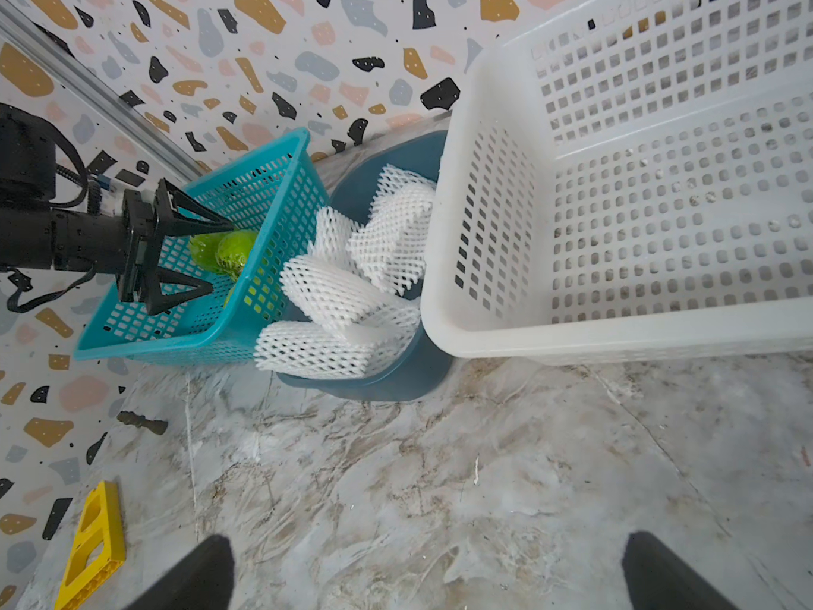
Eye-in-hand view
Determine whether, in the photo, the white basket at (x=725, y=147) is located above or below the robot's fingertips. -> above
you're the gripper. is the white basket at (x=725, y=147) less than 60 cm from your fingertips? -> yes
